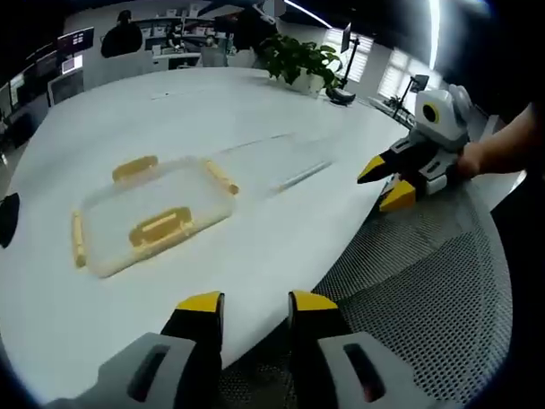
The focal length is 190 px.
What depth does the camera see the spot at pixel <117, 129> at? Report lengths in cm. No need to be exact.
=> 26 centimeters
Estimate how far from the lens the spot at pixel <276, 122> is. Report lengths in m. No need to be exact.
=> 0.40 meters
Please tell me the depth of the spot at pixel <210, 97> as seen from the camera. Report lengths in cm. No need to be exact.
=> 45 centimeters
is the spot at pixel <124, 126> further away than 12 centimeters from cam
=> yes
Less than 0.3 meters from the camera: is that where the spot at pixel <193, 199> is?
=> yes
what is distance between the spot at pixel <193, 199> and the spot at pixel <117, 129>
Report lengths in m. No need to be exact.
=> 0.27 meters
